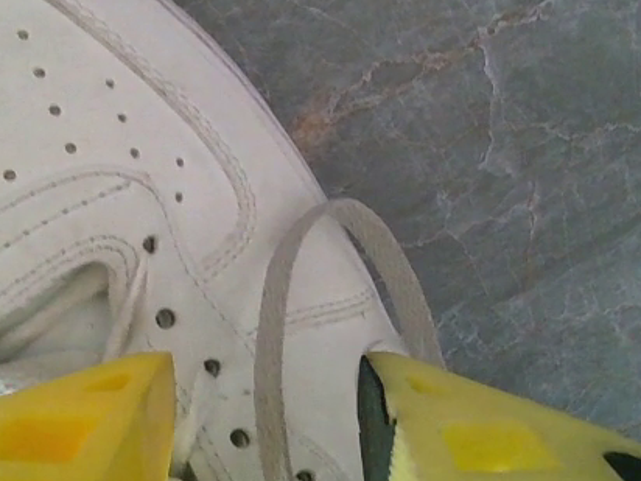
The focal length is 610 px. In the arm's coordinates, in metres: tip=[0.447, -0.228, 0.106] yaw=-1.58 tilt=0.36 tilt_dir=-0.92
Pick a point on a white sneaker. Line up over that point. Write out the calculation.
White sneaker: at (24, 170)
Spot straight below the gripper: (229, 323)
Error right in the picture ≈ -0.034 m
Error up in the picture ≈ 0.030 m
Picture right, in the arm's axes = (cos(yaw), sin(yaw)) = (cos(-1.58), sin(-1.58)) = (-0.009, -1.000)
Picture up, in the arm's axes = (-sin(yaw), cos(yaw)) = (1.000, -0.009)
Move = error right × picture right + error up × picture up = -0.034 × (-0.009, -1.000) + 0.030 × (1.000, -0.009) = (0.030, 0.034) m
Goal = tip + move = (0.447, -0.228) + (0.030, 0.034) = (0.477, -0.194) m
Length of the move = √(0.030² + 0.034²) = 0.045 m
Lined up before the move (within 0.02 m)? 0.045 ≥ 0.02, so no
